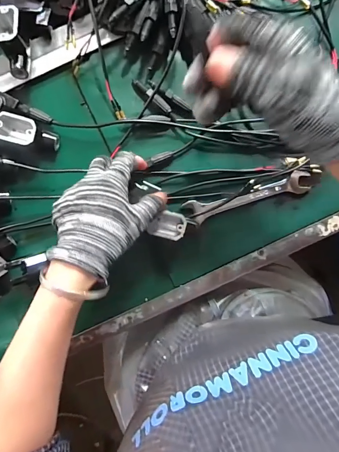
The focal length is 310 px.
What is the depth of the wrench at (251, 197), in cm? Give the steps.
Edges: (183, 209), (310, 173)
Real span parallel to the image plane: about 14.5 cm
Span in pixels = sqrt((310 - 183)^2 + (209 - 173)^2) = 132 px
Distance = focal length * real span / span in pixels = 310 * 14.5 / 132 = 34.1 cm
